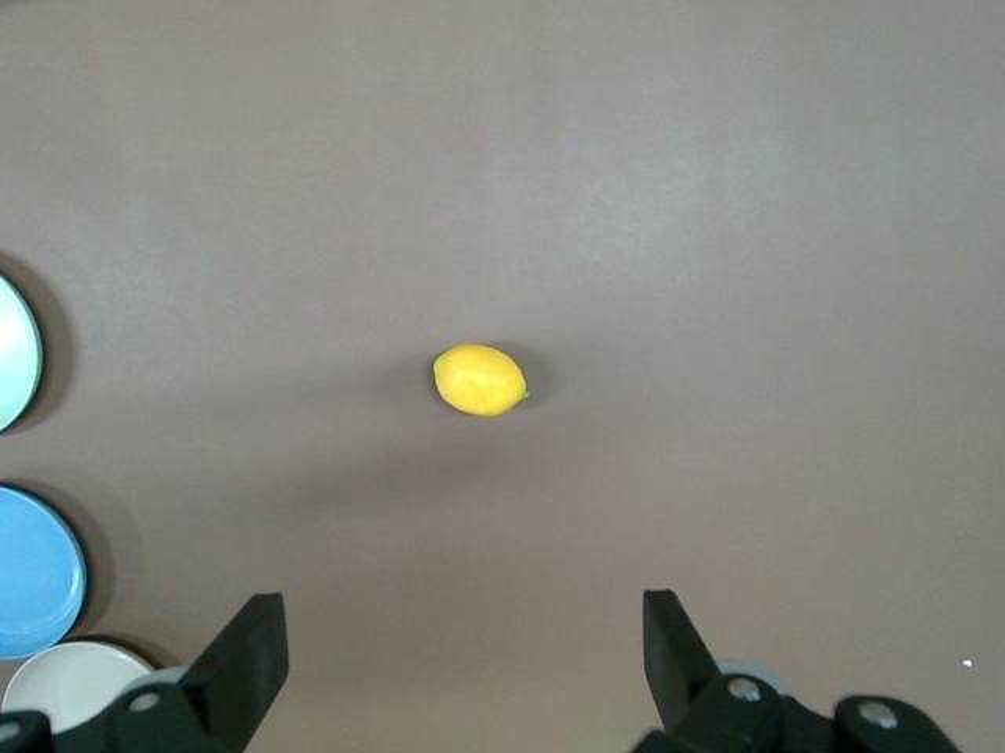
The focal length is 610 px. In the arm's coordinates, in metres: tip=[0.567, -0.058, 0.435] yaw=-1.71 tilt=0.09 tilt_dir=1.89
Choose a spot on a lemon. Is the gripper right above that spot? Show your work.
Lemon: at (479, 380)
Going straight down, the gripper lands at: (525, 372)
Offset right in the picture ≈ -0.039 m
Offset up in the picture ≈ 0.000 m
Picture right, in the arm's axes = (cos(yaw), sin(yaw)) = (cos(-1.71), sin(-1.71)) = (-0.139, -0.990)
Picture up, in the arm's axes = (-sin(yaw), cos(yaw)) = (0.990, -0.139)
Move = offset right · picture right + offset up · picture up = -0.039 · (-0.139, -0.990) + 0.000 · (0.990, -0.139) = (0.005, 0.039) m
New position = tip + move = (0.567, -0.058) + (0.005, 0.039) = (0.572, -0.019) m
Distance to move = √(0.005² + 0.039²) = 0.039 m
Lined up (within 0.02 m)? 0.039 ≥ 0.02, so no
